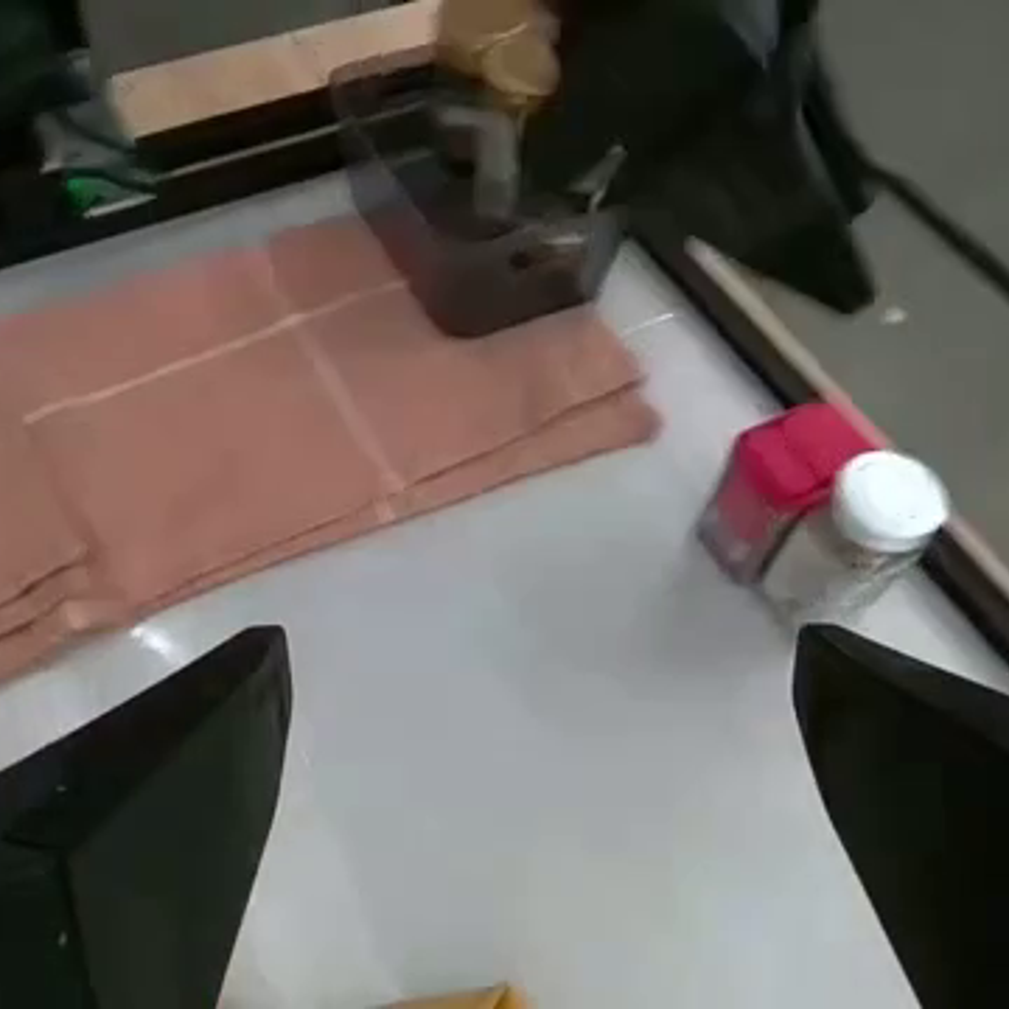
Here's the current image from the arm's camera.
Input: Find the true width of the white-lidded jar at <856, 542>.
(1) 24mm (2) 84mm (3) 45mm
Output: 3
